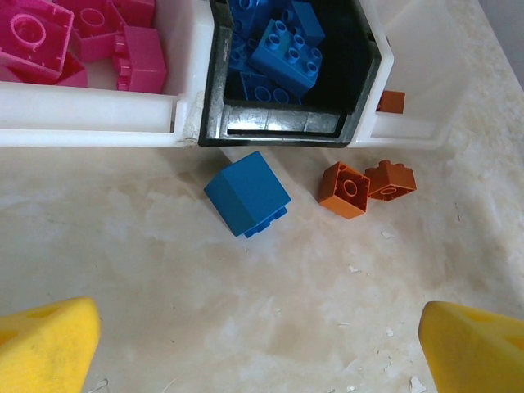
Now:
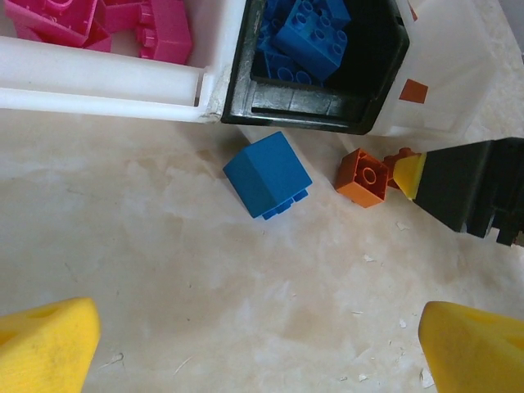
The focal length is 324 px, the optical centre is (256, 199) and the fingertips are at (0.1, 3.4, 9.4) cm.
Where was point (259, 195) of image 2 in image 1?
[239, 214]
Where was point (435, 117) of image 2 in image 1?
[414, 126]
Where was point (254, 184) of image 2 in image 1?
[233, 204]
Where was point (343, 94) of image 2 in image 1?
[319, 110]
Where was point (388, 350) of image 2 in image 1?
[376, 360]
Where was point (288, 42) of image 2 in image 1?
[264, 61]
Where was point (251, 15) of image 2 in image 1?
[220, 43]
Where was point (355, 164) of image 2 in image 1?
[336, 177]
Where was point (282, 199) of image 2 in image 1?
[261, 218]
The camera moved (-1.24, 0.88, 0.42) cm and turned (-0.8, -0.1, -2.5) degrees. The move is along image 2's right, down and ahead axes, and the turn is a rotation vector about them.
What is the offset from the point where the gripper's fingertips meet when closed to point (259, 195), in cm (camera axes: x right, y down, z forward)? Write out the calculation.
In image 1: (239, 214)
Lens distortion: small
With the camera's turn undone = (239, 214) rotated by (0.8, 0.1, 2.5) degrees = (239, 209)
Parallax in x = 239 - 259 = -20 px
Pixels from centre = 239 - 256 = -17 px
Depth = (focal length × move right - pixels from centre × move ahead) / parallax = (324 × (-1.24) - (-17) × 0.42) / (-20) = (-401.76 - (-7.14)) / (-20) = -394.62 / (-20) = 19.7 cm
Right of the camera = (x - centre x) × depth / focal length = (259 - 256) × 19.7 / 324 = 0.2 cm
Down from the camera = (y - centre y) × depth / focal length = (195 - 199) × 19.7 / 324 = -0.2 cm
Offset = (right, down, depth) - fingertips = (0.2, -0.2, 19.7) - (0.1, 3.4, 9.4) = (0.1, -3.6, 10.3) cm
Between the fingers? no
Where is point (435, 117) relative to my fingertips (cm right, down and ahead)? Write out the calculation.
In image 1: (414, 126)
Lens distortion: small
With the camera's turn undone = (414, 126) rotated by (0.8, 0.1, 2.5) degrees = (418, 128)
Parallax in x = 418 - 435 = -17 px
Pixels from centre = 418 - 256 = 162 px
Depth = (focal length × move right - pixels from centre × move ahead) / parallax = (324 × (-1.24) - 162 × 0.42) / (-17) = (-401.76 - 68.04) / (-17) = -469.8 / (-17) = 27.6 cm
Right of the camera ≈ 15.4 cm
Down from the camera ≈ -7.1 cm
Offset = (right, down, depth) - fingertips = (15.4, -7.1, 27.6) - (0.1, 3.4, 9.4) = (15.3, -10.5, 18.2) cm
Between the fingers? no
